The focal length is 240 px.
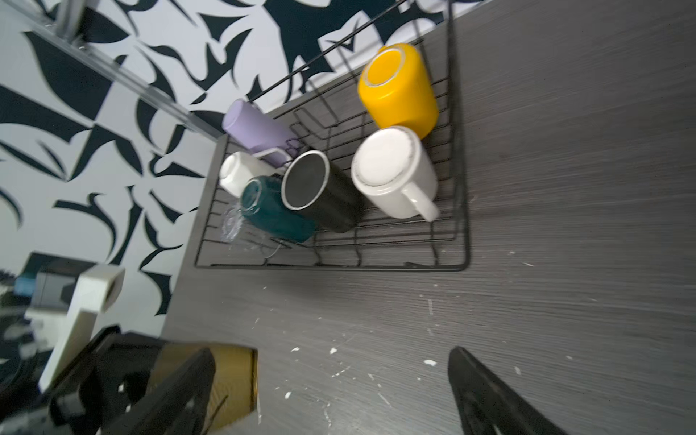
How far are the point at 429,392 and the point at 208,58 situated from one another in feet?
2.512

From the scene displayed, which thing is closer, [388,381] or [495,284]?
[495,284]

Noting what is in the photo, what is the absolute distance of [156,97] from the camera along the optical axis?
718 millimetres

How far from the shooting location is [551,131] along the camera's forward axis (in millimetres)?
282

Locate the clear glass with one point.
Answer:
[231, 221]

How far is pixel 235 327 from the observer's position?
492 millimetres

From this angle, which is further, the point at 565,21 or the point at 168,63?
the point at 168,63

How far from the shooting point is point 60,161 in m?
0.574

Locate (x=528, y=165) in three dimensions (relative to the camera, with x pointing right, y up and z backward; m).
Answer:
(0.228, 0.060, -0.286)

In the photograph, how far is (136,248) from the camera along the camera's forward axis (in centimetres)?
68.0

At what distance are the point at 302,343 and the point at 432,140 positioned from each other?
1.174ft

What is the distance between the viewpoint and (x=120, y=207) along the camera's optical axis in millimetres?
658

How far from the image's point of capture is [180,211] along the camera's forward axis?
2.540ft

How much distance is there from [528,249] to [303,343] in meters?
0.327

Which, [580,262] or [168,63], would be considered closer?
[580,262]

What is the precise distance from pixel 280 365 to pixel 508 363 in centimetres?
32.1

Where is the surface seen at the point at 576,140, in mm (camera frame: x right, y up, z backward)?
(266, 81, -266)

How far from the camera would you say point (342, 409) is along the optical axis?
32.3 cm
